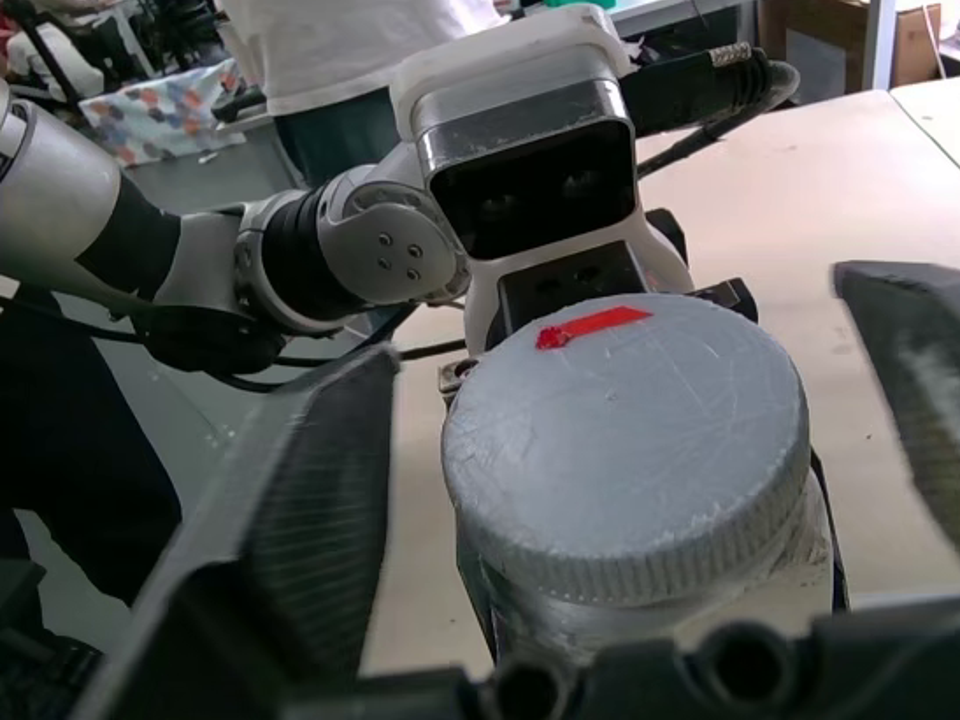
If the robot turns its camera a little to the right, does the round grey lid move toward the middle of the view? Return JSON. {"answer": "yes"}
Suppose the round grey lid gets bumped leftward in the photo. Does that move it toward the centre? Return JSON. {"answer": "yes"}
